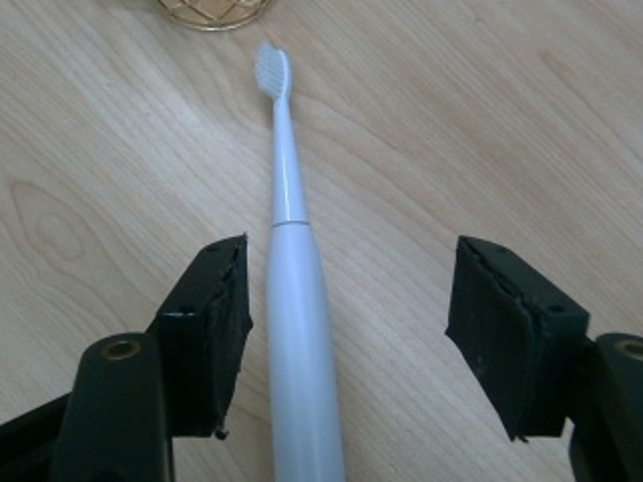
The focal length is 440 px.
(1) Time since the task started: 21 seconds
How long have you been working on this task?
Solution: 21 seconds.
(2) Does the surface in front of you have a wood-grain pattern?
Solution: Yes, it does.
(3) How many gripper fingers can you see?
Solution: Two.
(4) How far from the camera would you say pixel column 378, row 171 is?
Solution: 19.7 cm
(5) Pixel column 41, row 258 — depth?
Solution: 17.7 cm
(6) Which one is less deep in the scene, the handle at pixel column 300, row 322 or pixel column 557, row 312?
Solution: pixel column 557, row 312
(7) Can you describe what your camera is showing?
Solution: A white electric toothbrush lies on a light wood-grain surface between two black gripper fingers, with part of a gold-coloured object at the top edge.
